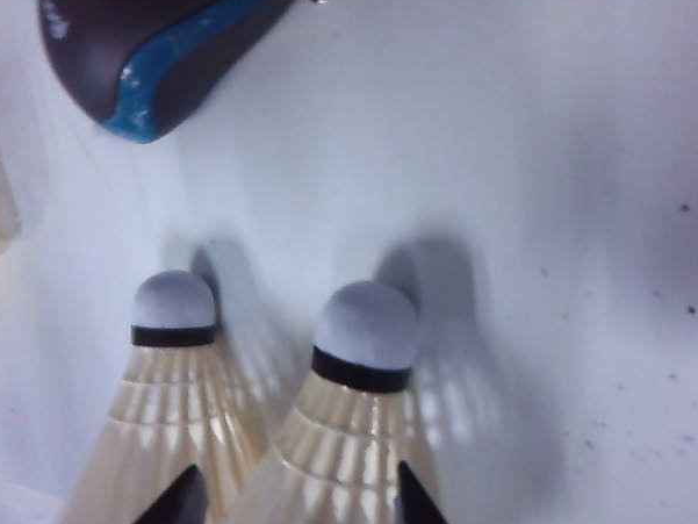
Input: Camera-wise, point [181, 422] or the blue-black mouse at [149, 45], which is closer?
Output: The blue-black mouse at [149, 45].
Input: Camera-wise, point [263, 447] or point [499, 390], which is closer?
Output: Point [499, 390].
Input: Camera-wise, point [228, 227] or point [414, 203], which is closer?
Output: Point [414, 203].
Input: 3.5 in: is point [131, 50] farther than that from the camera? Yes or no?
Output: Yes.
